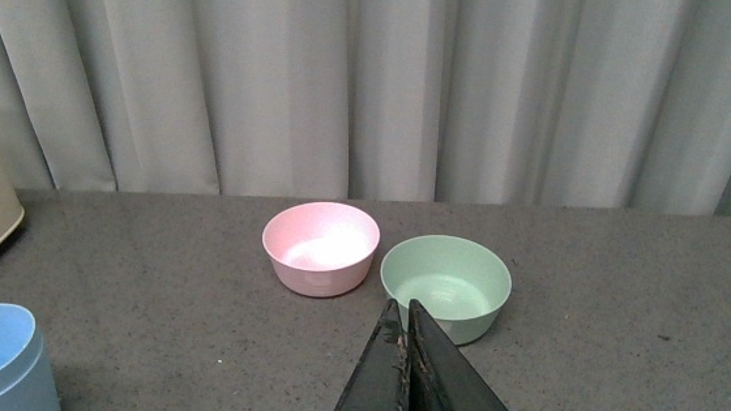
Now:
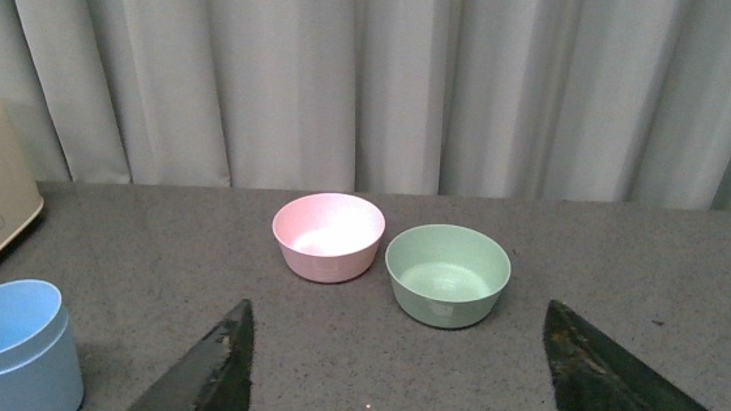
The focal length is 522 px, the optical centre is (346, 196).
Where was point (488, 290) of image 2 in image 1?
[488, 305]
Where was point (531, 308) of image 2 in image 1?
[533, 323]
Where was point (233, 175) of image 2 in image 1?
[222, 182]
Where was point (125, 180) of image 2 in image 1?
[111, 188]
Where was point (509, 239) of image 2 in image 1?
[508, 248]
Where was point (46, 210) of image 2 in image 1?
[27, 221]
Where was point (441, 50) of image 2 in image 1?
[437, 52]
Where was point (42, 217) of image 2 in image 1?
[22, 227]
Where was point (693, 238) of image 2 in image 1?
[697, 245]
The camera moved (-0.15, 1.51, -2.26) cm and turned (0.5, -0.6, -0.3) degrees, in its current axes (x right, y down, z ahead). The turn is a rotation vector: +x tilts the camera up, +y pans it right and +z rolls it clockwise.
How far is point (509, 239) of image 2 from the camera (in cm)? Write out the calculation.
In image 1: (508, 248)
Lens distortion: small
Corrected for the turn = (508, 248) rotated by (-0.5, 0.6, 0.3) degrees = (514, 254)
Parallax in y = 254 - 239 = 15 px
Pixels from centre = 254 - 196 = 58 px
Depth = (focal length * move down - pixels from centre * move ahead) / parallax = (522 * 1.51 - 58 * (-2.26)) / 15 = (788.22 - (-131.08)) / 15 = 919.3 / 15 = 61.3 cm
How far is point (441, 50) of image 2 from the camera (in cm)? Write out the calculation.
In image 1: (437, 52)
Lens distortion: small
Corrected for the turn = (437, 52) rotated by (-0.5, 0.6, 0.3) degrees = (443, 57)
Parallax in y = 57 - 50 = 7 px, too small to triangulate
Depth ~ 61.3 cm
